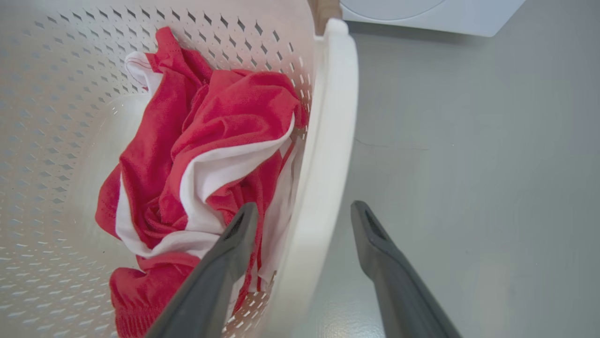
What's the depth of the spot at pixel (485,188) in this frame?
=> I'd say 19.2 centimetres.
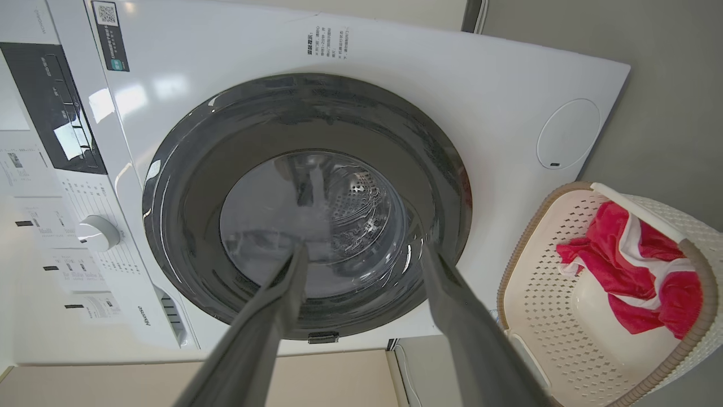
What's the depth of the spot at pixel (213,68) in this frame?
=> I'd say 31.6 centimetres.
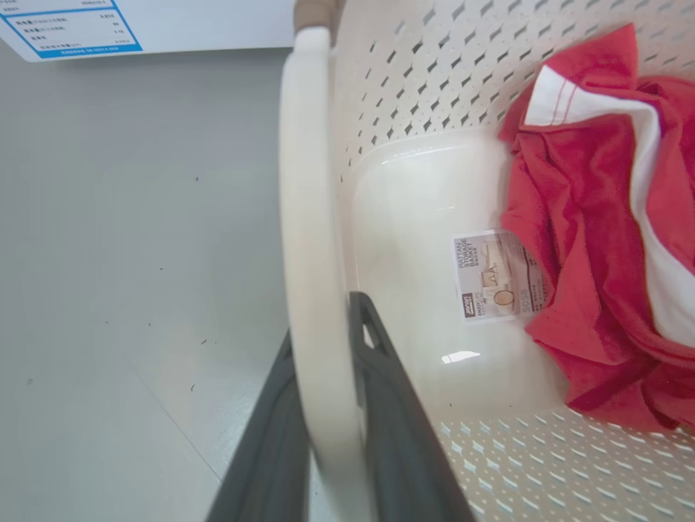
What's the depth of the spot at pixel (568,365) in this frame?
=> I'd say 19.5 centimetres.
